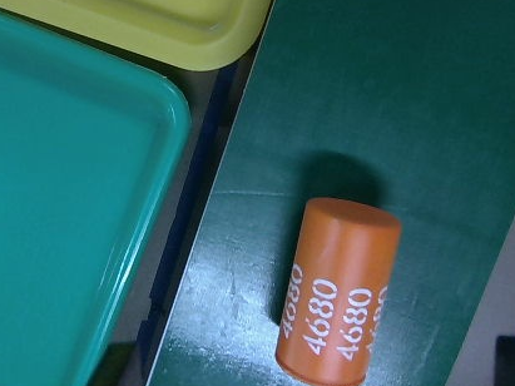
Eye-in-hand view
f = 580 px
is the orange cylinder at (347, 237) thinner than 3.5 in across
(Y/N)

Y.

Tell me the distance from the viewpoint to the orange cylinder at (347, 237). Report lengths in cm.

25.7 cm.

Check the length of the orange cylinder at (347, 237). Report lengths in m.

0.085 m.

